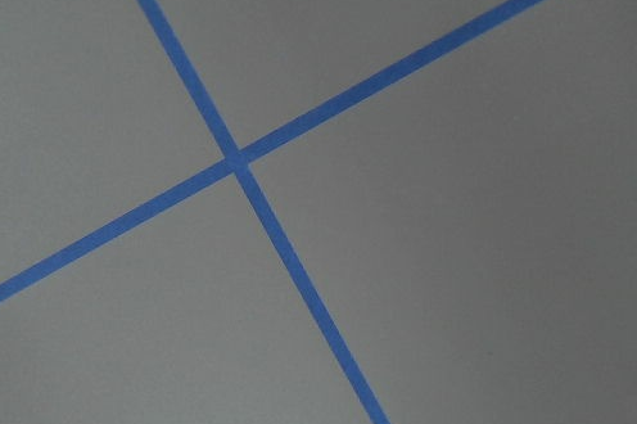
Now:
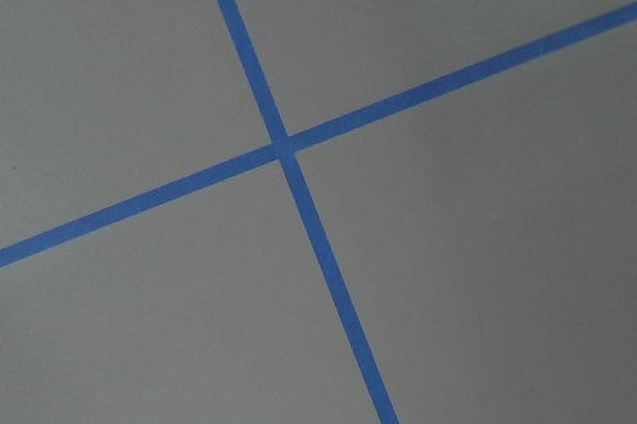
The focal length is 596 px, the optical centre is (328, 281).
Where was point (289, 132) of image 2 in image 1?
[240, 146]
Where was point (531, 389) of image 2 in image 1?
[489, 354]
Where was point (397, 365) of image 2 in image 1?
[367, 347]
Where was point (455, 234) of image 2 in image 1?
[406, 222]
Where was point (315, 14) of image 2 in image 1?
[247, 26]
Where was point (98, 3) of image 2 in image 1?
[39, 42]
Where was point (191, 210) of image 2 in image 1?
[161, 230]
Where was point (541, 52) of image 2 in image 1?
[471, 35]
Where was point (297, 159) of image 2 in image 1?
[251, 171]
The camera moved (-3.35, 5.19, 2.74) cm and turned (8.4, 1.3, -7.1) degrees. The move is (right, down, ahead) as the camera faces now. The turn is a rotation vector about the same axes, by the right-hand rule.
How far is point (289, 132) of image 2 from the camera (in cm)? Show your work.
Match in image 1: (240, 146)
Lens distortion: small
Corrected for the turn = (240, 146) rotated by (-8.4, -1.3, 7.1) degrees = (240, 225)
Parallax in y = 225 − 132 = 93 px
Pixels from centre = 225 − 281 = -56 px
Depth = (focal length × move down − pixels from centre × move ahead) ÷ parallax = (596 × 5.19 − (-56) × 2.74) ÷ 93 = (3093.24 − (-153.44)) ÷ 93 = 3246.68 ÷ 93 = 34.9 cm
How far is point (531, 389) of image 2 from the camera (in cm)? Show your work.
Match in image 1: (489, 354)
Lens distortion: small
Corrected for the turn = (489, 354) rotated by (-8.4, -1.3, 7.1) degrees = (463, 463)
Parallax in y = 463 − 389 = 74 px
Pixels from centre = 463 − 281 = 182 px
Depth = (focal length × move down − pixels from centre × move ahead) ÷ parallax = (596 × 5.19 − 182 × 2.74) ÷ 74 = (3093.24 − 498.68) ÷ 74 = 2594.56 ÷ 74 = 35.1 cm
